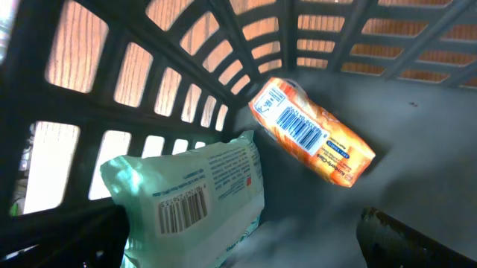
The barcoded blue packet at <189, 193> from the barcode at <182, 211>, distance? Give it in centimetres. 0.8 centimetres.
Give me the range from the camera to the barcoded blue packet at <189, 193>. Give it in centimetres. 10.5 centimetres.
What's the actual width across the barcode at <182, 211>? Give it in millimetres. 14 millimetres.
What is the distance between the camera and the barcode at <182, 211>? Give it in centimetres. 10.0 centimetres.
